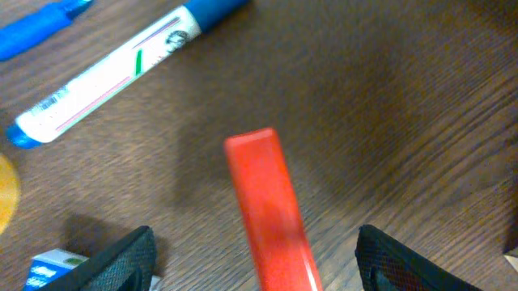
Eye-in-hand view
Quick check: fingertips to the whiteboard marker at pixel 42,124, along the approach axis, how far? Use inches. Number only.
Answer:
1.6
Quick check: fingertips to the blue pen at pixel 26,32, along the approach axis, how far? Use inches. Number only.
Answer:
2.7
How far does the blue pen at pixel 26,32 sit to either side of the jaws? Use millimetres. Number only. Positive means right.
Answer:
-115
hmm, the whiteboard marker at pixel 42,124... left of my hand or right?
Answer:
left
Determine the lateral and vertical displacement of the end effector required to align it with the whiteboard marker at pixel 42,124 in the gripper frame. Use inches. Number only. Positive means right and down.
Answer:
(-3.9, -1.1)
